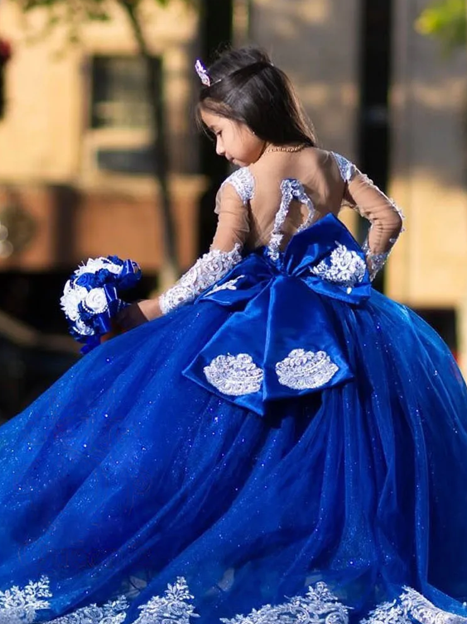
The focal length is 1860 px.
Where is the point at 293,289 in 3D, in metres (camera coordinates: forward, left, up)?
(5.86, -0.19, 0.07)

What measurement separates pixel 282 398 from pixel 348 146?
21582 millimetres

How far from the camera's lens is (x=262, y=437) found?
5643mm

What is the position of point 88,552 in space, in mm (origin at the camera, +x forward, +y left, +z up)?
(5512, 431, -715)

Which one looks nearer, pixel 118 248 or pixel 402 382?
pixel 402 382

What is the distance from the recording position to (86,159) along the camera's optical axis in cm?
2634

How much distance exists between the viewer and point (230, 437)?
221 inches

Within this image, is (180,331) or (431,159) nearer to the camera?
(180,331)

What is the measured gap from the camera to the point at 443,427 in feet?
18.9

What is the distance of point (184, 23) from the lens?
2628 cm

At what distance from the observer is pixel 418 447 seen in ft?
18.4

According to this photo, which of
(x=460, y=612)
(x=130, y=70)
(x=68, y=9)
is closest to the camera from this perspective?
(x=460, y=612)

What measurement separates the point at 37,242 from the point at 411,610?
21.2 meters

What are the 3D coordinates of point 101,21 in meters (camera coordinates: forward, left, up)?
(21.08, 1.50, 3.28)

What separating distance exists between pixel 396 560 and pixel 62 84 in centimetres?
2145

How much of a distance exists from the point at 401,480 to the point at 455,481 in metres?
0.21

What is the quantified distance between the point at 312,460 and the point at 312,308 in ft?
1.72

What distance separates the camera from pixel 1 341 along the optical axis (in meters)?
20.4

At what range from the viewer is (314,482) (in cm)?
555

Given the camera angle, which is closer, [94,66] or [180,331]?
[180,331]

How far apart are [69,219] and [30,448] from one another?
2060 cm

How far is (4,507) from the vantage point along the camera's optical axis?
18.5 ft

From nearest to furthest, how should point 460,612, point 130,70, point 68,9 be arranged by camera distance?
1. point 460,612
2. point 68,9
3. point 130,70
